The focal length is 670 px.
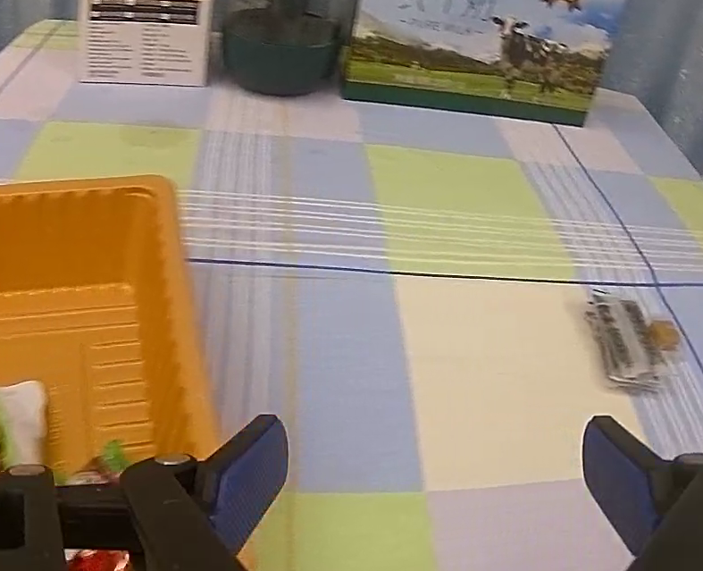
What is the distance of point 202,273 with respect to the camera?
17.37 inches

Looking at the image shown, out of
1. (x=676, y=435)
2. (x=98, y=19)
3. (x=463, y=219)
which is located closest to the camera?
(x=676, y=435)

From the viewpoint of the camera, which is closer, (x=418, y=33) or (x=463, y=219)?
(x=463, y=219)

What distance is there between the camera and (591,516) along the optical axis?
33.7 cm

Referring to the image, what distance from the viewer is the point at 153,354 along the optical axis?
1.157ft

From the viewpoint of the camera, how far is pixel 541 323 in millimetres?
452

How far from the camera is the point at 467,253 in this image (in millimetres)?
500

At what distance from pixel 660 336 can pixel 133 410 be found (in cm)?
35.4

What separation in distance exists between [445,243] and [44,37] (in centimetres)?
54.7

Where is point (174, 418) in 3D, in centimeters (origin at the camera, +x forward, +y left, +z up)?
(30.0, 8.3, -6.1)

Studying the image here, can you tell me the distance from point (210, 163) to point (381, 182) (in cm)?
14.4

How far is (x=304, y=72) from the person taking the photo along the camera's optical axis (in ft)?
2.079

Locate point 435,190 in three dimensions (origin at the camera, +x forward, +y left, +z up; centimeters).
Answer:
(55.7, -7.0, 8.0)

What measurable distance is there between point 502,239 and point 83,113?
394 millimetres

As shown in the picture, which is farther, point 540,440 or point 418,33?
point 418,33

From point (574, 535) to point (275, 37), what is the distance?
19.98 inches

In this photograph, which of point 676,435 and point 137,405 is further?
point 676,435

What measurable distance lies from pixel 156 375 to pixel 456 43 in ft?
1.507

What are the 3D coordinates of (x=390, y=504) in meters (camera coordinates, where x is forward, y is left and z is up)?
(0.333, -0.018, -0.113)

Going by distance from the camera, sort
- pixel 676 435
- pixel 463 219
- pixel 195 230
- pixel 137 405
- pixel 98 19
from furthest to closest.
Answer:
pixel 98 19 > pixel 463 219 > pixel 195 230 > pixel 676 435 > pixel 137 405

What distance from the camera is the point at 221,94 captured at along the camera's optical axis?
2.080 ft

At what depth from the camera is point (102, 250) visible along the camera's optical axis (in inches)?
15.92

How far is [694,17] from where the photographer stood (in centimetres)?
77.0
